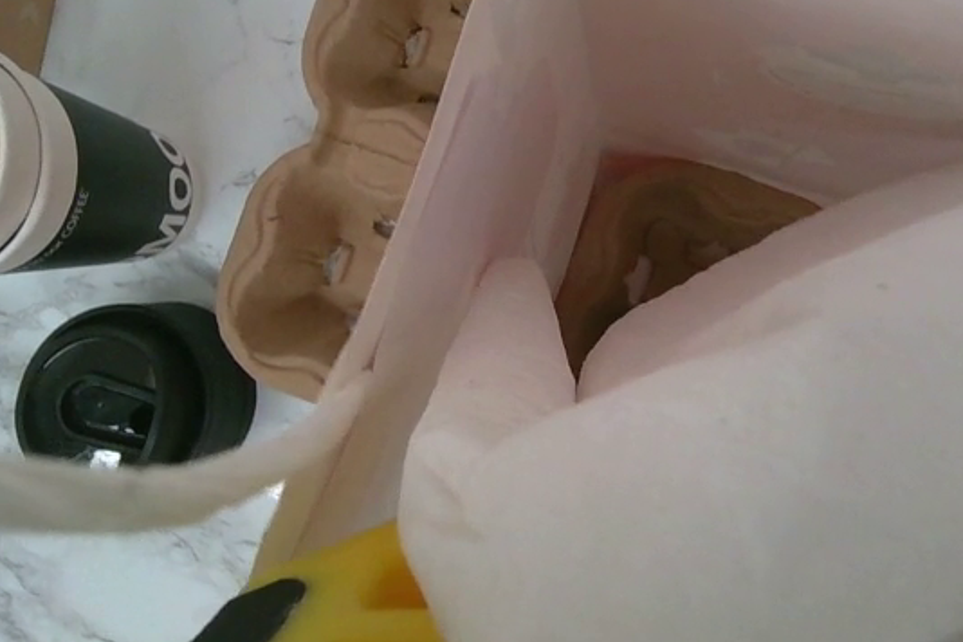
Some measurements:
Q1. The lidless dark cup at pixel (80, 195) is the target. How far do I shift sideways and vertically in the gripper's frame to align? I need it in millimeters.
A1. left 184, down 25

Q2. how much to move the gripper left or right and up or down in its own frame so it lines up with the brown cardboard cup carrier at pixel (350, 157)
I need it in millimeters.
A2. left 93, down 22

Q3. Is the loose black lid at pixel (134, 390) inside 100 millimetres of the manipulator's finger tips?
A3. no

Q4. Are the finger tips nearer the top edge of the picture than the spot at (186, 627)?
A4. yes

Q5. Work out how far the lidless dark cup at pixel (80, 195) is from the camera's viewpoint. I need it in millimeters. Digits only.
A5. 263

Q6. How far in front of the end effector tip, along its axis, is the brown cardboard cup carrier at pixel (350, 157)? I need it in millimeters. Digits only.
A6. 212

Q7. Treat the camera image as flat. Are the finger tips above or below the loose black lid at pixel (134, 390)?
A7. below

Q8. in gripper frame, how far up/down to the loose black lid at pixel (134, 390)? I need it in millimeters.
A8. down 112

